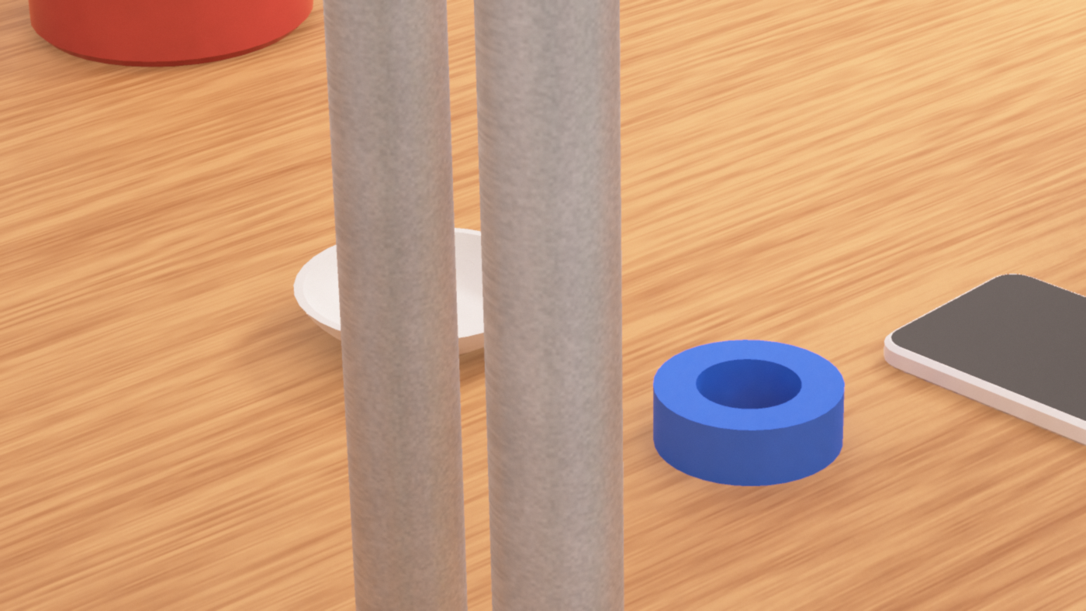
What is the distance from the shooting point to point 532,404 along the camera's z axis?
1.928 ft

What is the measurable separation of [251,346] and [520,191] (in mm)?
435

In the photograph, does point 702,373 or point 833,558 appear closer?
point 833,558

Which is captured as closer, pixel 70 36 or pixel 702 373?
pixel 702 373

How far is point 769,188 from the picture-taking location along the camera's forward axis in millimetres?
1094

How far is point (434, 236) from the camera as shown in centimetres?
68.0

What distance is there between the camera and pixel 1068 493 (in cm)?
89.8

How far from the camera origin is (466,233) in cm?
102.4

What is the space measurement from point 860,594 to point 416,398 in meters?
0.20

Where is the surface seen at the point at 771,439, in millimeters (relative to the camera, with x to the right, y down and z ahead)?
(67, 39, 899)

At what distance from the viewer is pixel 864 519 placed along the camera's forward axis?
0.89m

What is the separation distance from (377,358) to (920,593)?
0.737ft

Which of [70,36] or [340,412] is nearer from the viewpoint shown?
[340,412]

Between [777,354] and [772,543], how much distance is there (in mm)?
83

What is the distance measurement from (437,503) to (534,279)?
0.478 ft

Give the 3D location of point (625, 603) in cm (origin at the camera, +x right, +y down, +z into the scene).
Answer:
(2.3, 8.3, 84.9)

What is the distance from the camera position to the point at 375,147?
0.67 m

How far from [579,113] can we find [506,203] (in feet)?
0.08

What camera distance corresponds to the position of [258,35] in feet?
3.98

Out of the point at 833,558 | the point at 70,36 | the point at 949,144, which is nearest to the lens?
the point at 833,558

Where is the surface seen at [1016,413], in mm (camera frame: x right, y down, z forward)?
(145, 33, 937)

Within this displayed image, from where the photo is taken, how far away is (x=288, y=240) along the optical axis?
106.2cm

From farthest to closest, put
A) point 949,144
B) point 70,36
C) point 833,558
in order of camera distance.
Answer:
point 70,36, point 949,144, point 833,558
